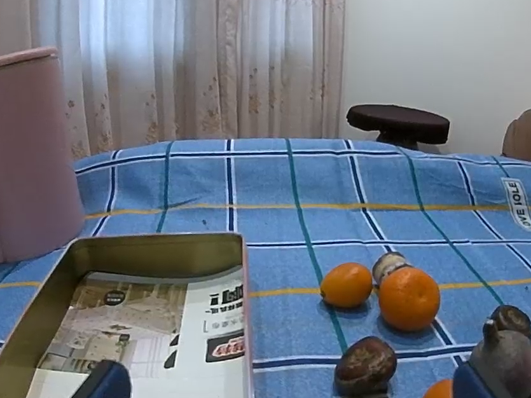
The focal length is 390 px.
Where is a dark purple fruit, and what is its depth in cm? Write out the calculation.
Location: (365, 367)
Endpoints: (334, 370), (396, 360)
Size in the image = sqrt((396 - 334)**2 + (370 - 360)**2) = 63 px
Physical size ~ 3.7 cm
Depth = focal length * physical size / size in the image = 390 * 3.7 / 63 = 22.9 cm
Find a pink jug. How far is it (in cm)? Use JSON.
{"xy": [9, 100], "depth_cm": 27.7}
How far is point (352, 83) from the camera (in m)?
2.494
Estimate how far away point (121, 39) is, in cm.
103.1
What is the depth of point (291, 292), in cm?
31.6
